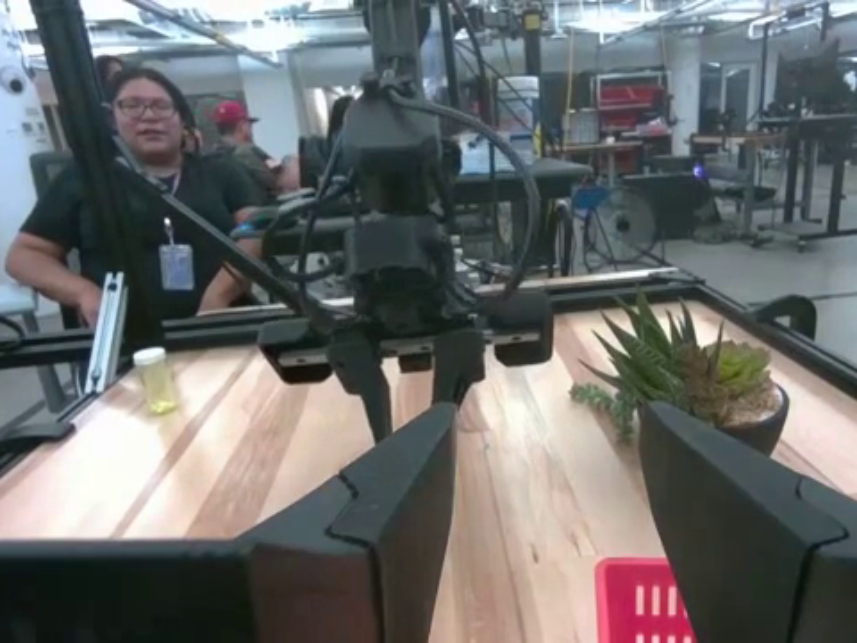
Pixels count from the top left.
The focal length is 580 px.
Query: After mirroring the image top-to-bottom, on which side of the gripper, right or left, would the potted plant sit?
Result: right
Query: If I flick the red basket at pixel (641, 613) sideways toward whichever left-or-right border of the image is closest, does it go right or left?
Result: right
